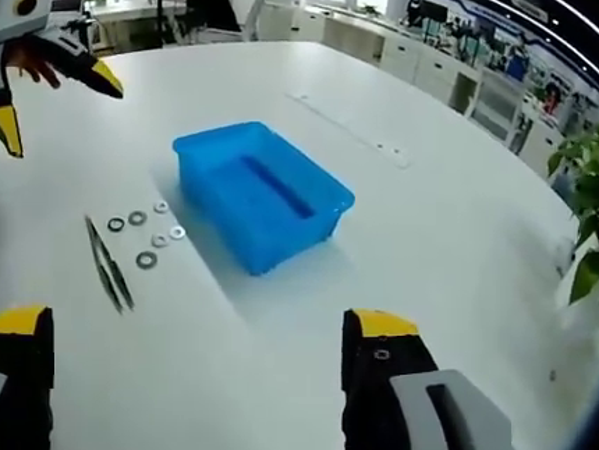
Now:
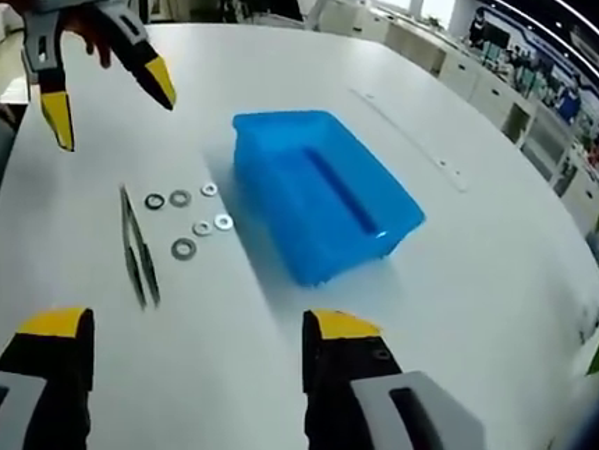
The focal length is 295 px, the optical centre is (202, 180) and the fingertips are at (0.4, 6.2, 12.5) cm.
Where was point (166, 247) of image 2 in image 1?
[131, 260]
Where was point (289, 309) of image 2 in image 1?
[246, 300]
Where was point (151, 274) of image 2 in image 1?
[123, 285]
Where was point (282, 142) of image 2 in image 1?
[219, 156]
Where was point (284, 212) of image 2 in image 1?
[228, 215]
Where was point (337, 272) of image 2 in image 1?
[283, 258]
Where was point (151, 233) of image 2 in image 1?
[117, 251]
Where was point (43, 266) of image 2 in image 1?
[30, 294]
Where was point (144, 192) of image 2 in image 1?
[106, 218]
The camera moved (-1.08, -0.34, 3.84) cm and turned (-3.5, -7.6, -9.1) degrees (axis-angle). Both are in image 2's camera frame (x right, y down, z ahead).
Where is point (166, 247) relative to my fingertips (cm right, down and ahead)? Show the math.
Same point in image 1: (131, 260)
Lens distortion: too large to triangulate
Estimated depth ~ 22.6 cm
Right of the camera ~ -2.8 cm
Down from the camera ~ 5.3 cm
From the fingertips = (right, down, depth) - fingertips = (-2.8, 5.3, 22.6) - (0.4, 6.2, 12.5) = (-3.2, -0.9, 10.1) cm
Between the fingers? no
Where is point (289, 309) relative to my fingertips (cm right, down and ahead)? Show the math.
Same point in image 1: (246, 300)
Lens distortion: too large to triangulate
Estimated depth ~ 19.1 cm
Right of the camera ~ 6.2 cm
Down from the camera ~ 9.3 cm
From the fingertips = (right, down, depth) - fingertips = (6.2, 9.3, 19.1) - (0.4, 6.2, 12.5) = (5.8, 3.1, 6.6) cm
Between the fingers? no
